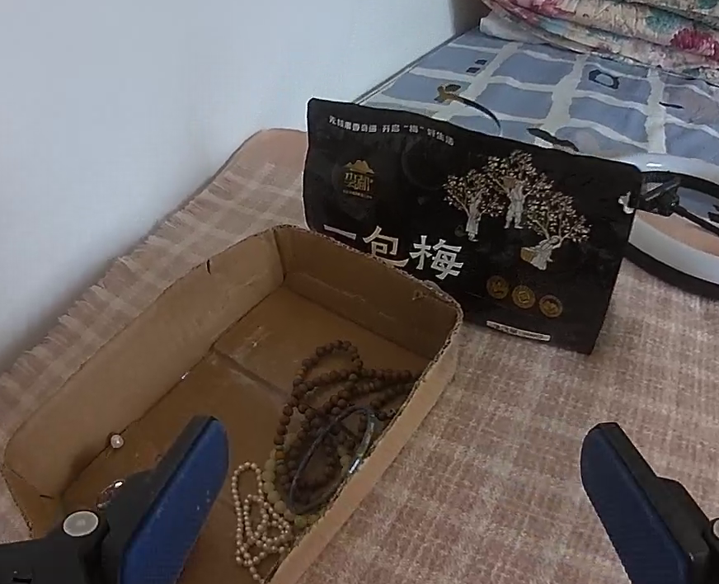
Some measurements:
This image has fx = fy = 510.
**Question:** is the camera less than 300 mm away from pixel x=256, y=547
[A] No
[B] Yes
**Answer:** [B] Yes

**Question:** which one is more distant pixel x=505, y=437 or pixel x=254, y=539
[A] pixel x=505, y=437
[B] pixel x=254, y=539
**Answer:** [A] pixel x=505, y=437

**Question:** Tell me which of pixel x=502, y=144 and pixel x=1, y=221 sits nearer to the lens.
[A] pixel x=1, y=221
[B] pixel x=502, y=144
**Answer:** [B] pixel x=502, y=144

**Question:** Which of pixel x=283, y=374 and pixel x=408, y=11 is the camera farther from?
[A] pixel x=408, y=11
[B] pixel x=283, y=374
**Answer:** [A] pixel x=408, y=11

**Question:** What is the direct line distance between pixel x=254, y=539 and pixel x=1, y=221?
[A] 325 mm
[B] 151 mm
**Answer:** [A] 325 mm

